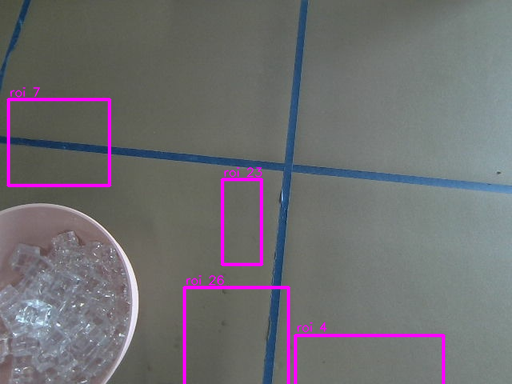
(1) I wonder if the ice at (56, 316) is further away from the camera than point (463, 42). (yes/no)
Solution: No
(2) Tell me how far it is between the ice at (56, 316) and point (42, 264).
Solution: 63 mm
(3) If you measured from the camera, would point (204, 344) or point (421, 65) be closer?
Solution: Point (204, 344)
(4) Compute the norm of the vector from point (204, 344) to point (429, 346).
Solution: 251 mm
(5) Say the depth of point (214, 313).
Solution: 424 mm
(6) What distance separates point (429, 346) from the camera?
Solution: 412 mm
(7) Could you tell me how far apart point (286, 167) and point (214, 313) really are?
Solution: 196 mm
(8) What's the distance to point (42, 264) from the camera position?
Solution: 403 mm
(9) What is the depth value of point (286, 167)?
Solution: 468 mm
